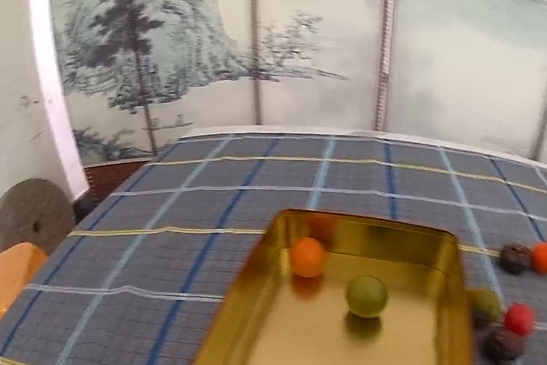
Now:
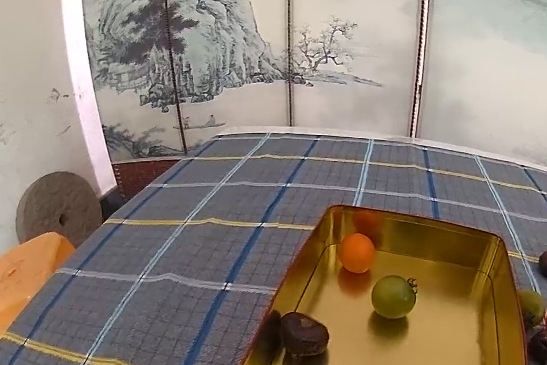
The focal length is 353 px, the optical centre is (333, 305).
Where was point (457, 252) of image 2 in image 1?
[411, 250]
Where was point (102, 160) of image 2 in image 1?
[73, 166]
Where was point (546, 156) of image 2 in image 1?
[516, 144]
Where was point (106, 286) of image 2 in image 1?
[70, 301]
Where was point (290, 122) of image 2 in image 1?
[256, 119]
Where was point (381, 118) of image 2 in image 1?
[347, 112]
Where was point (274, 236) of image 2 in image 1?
[230, 242]
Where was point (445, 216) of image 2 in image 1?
[403, 212]
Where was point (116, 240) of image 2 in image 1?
[79, 252]
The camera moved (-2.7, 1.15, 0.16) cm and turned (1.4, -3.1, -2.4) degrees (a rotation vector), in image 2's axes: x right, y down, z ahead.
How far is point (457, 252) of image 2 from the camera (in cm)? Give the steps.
Match in image 1: (411, 250)
Lens distortion: too large to triangulate
Depth: about 33.6 cm
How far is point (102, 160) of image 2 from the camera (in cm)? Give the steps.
Match in image 1: (73, 166)
Lens distortion: too large to triangulate
Depth: about 139.4 cm
